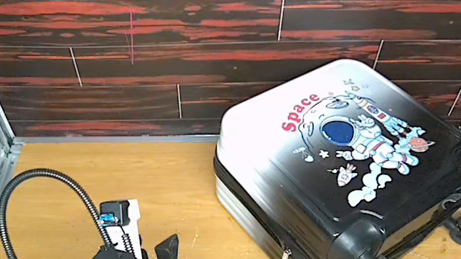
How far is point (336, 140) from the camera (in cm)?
90.4
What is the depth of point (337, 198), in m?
0.824
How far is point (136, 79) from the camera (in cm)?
110.6
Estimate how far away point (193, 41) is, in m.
1.042
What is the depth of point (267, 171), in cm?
85.4
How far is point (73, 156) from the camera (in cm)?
121.1
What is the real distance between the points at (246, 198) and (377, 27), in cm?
47.2
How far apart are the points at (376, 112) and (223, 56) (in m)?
0.355
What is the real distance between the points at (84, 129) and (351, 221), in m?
0.749
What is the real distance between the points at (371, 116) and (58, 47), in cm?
67.1
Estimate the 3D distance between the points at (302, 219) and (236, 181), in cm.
18.3
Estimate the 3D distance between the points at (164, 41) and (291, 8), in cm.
27.3
